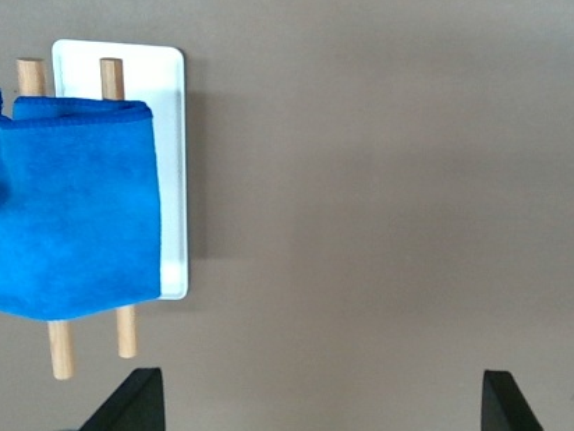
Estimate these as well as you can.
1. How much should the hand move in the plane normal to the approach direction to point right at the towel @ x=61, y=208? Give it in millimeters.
The gripper should go 184 mm left and 39 mm up.
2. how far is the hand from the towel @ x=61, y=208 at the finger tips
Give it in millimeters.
That's about 270 mm.
